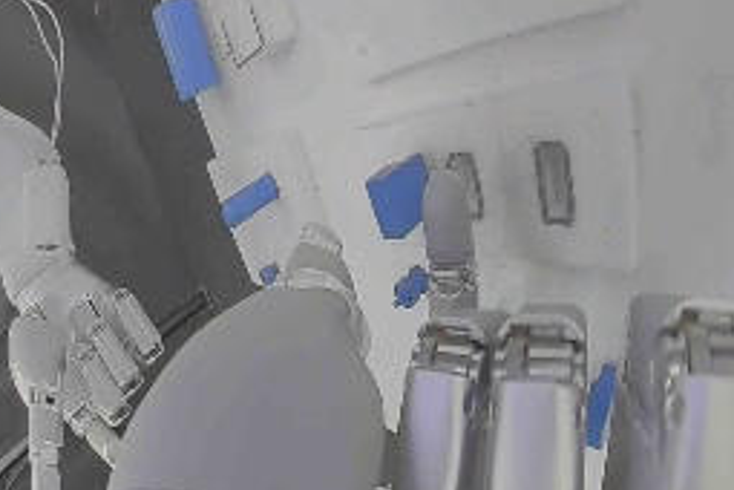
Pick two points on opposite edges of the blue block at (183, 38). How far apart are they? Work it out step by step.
Actual span ≈ 5.9 cm
Endpoints: (171, 1), (201, 91)
Span in pixels = √((201 - 171)² + (91 - 1)²) = 95 px
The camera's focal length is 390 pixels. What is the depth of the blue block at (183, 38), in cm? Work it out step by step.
Distance from the camera = focal length · actual span / span in pixels = 390 · 5.9 / 95 = 24.2 cm
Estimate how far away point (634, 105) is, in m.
0.092
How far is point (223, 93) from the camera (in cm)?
27.9
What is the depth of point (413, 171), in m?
0.154
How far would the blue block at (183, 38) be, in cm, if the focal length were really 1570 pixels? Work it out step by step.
Distance from the camera = focal length · actual span / span in pixels = 1570 · 5.9 / 95 = 97.5 cm
